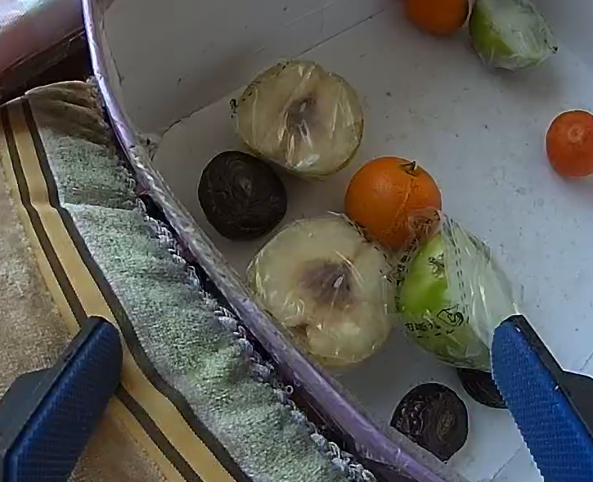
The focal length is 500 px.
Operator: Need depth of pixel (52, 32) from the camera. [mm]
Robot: 153 millimeters.
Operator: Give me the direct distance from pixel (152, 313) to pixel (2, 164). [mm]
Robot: 74 millimeters.
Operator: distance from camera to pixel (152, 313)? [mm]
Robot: 125 millimeters.
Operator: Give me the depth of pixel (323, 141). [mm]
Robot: 230 millimeters.
